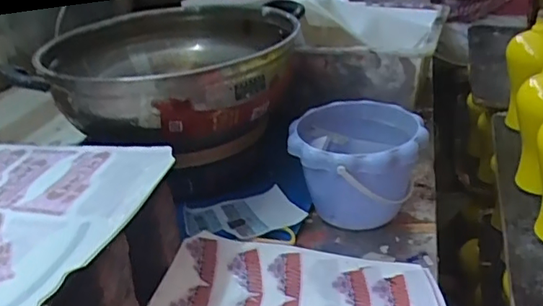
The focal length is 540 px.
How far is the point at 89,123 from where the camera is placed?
2.006 feet

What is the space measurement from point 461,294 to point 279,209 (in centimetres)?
63.7

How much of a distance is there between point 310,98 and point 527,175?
356 mm

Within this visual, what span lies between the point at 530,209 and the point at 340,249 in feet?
1.197

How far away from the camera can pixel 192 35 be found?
849mm

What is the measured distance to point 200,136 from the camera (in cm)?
62.5

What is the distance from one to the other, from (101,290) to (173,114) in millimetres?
208

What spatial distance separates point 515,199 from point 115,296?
0.630 meters

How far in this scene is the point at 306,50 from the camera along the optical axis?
822 millimetres

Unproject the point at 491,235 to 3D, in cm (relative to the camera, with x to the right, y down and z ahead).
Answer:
(50.7, 19.0, 121.8)

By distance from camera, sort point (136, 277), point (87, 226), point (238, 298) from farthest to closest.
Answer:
point (238, 298), point (136, 277), point (87, 226)

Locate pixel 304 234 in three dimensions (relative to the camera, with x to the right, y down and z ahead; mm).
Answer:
(39, 96, 627)

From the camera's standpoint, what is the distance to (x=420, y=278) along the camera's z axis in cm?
55.5

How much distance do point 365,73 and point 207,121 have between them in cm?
33.1

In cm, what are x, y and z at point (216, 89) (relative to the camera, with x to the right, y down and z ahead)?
(-5.9, -6.9, 58.6)

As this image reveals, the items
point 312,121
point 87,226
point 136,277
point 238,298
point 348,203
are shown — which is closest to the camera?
point 87,226

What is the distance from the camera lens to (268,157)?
0.810 meters

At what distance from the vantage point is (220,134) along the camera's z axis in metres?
0.634

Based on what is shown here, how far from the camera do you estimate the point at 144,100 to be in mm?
578

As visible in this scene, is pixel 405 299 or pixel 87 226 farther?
pixel 405 299

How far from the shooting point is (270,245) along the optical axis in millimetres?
596

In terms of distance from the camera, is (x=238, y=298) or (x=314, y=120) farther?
(x=314, y=120)

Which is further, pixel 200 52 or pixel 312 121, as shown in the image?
pixel 200 52
